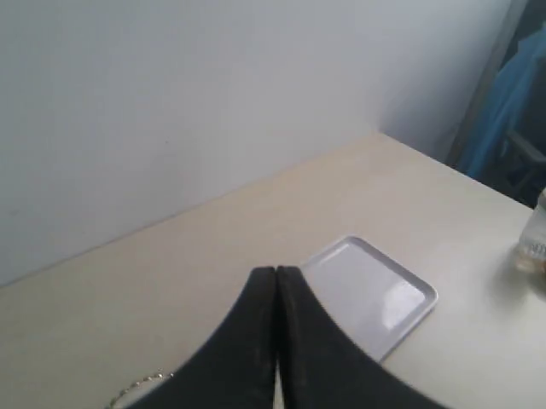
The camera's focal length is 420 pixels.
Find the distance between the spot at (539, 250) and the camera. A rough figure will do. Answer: roughly 30 in
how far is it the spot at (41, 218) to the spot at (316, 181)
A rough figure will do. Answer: roughly 22 in
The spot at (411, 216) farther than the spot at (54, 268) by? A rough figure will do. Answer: roughly 8 in
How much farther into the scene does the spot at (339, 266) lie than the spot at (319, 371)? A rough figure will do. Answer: roughly 26 in
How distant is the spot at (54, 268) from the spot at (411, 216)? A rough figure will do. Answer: roughly 26 in
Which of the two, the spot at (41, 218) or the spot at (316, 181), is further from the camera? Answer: the spot at (316, 181)
